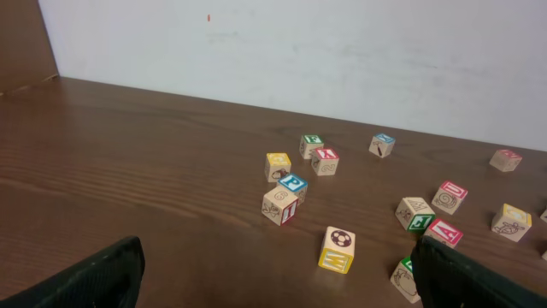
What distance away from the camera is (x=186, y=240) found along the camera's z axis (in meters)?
0.293

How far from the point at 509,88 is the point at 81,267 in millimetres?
726

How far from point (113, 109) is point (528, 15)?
2.548 ft

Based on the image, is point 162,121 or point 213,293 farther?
point 162,121

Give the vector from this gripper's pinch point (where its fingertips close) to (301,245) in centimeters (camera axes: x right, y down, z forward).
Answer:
(2.9, 6.7, 21.1)

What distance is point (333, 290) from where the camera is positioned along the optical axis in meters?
0.266

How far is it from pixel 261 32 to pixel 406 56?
0.942 ft

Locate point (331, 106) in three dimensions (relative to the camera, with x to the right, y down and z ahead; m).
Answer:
(0.121, -0.105, 0.608)

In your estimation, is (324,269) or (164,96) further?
(164,96)

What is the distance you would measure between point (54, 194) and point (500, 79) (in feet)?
2.515

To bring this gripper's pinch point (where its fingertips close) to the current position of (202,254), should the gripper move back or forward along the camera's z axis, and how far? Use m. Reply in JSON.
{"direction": "forward", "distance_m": 0.186}

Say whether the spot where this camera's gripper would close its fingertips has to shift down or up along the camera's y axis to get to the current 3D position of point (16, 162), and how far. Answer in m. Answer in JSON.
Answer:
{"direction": "up", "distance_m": 0.022}

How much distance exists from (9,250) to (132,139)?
0.717ft

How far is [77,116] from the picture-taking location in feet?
1.598

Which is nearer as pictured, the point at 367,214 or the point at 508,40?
the point at 367,214

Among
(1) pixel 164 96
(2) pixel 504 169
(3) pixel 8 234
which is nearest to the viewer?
(3) pixel 8 234

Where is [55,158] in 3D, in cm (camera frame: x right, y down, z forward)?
(-30.5, 0.6, 38.1)

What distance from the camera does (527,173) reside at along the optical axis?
1.685 ft

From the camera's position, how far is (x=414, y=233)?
344 millimetres

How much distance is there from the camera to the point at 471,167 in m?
0.506

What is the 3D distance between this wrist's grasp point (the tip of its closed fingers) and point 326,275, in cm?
21.0

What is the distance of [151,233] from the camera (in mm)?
295

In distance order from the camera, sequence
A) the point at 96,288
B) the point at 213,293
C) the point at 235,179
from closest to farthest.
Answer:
the point at 96,288 < the point at 213,293 < the point at 235,179

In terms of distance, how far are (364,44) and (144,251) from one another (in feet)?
1.666

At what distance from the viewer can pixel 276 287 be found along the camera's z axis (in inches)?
10.25

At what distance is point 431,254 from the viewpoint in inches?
3.15

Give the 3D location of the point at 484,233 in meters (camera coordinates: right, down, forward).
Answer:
(0.272, 0.104, 0.359)
